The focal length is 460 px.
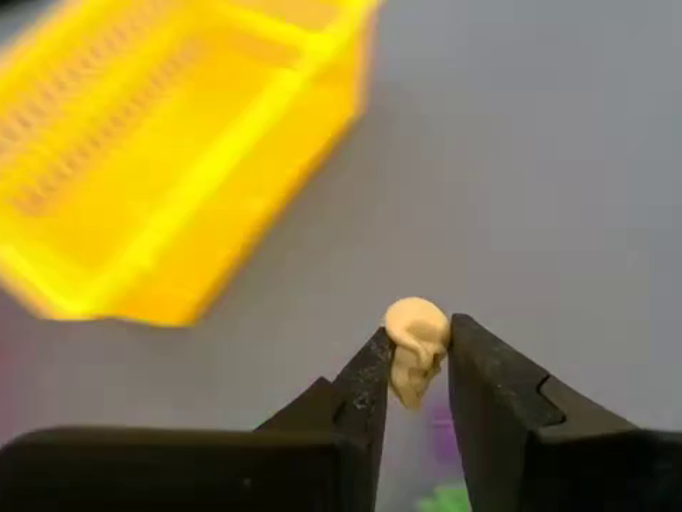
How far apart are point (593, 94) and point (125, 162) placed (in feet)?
0.701

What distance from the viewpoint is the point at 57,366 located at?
0.177 metres

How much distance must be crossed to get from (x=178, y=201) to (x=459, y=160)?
11.6 centimetres

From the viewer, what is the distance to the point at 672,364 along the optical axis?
142 mm

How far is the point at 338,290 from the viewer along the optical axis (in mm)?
173

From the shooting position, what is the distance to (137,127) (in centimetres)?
22.3

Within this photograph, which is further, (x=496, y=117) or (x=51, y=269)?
(x=496, y=117)

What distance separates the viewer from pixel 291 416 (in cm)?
6.2

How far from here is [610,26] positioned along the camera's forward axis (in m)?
0.216

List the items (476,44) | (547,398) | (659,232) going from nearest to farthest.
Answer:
(547,398), (659,232), (476,44)

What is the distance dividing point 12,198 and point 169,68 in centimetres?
9.1

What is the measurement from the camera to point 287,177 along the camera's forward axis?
0.603 feet

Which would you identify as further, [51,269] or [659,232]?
[659,232]

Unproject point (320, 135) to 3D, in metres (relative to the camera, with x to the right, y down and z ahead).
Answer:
(-0.008, -0.049, 0.189)

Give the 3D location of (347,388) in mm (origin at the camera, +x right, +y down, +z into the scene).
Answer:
(1, 20, 69)

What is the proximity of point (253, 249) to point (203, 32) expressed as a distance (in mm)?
122

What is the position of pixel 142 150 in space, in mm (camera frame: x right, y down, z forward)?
(-93, -50, 220)

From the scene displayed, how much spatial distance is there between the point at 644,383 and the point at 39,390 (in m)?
0.212

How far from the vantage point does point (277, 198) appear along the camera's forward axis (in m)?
0.186

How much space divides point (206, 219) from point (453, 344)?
9.4 cm

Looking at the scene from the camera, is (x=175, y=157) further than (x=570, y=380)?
Yes

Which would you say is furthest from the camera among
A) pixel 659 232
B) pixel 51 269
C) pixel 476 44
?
pixel 476 44

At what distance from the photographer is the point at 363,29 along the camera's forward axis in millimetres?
166
